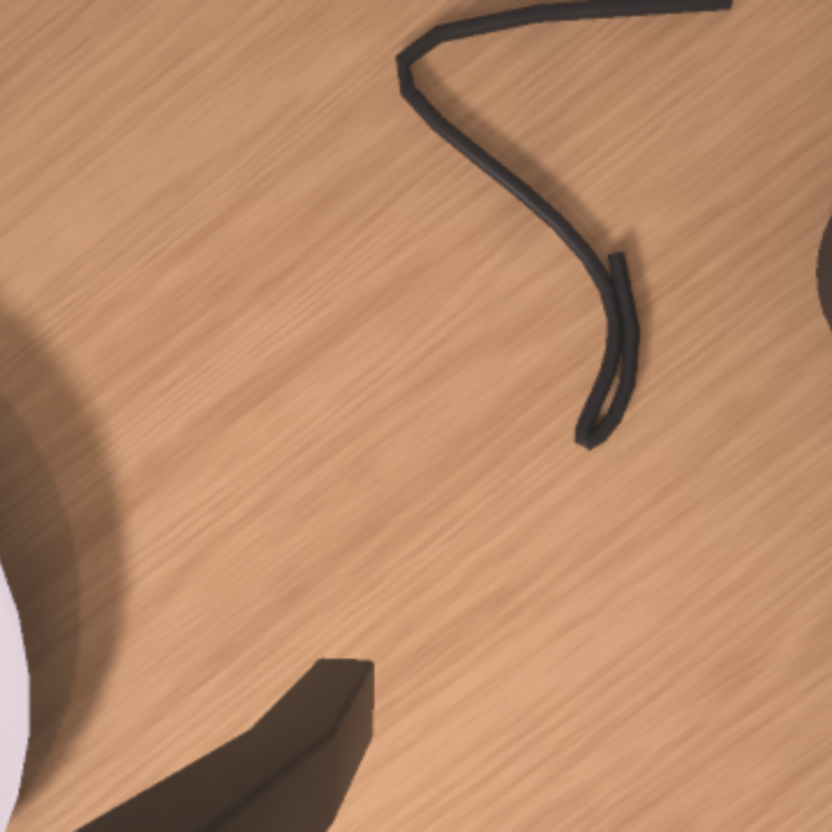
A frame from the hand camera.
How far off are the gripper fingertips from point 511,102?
142 mm

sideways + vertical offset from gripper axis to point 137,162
left: 105 mm; up: 95 mm

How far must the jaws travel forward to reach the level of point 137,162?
89 mm

